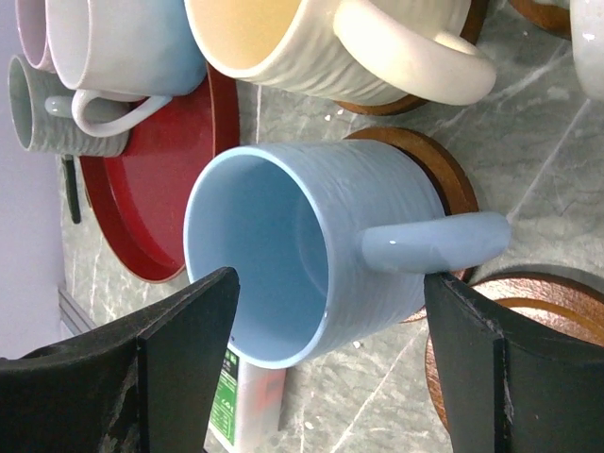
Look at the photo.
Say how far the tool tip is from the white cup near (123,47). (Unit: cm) 22.8 cm
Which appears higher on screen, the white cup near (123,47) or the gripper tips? the white cup near (123,47)
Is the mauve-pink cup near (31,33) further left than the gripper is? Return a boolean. true
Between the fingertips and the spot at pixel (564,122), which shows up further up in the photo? the spot at pixel (564,122)
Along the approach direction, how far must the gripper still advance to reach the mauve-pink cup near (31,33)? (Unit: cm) 28.1 cm
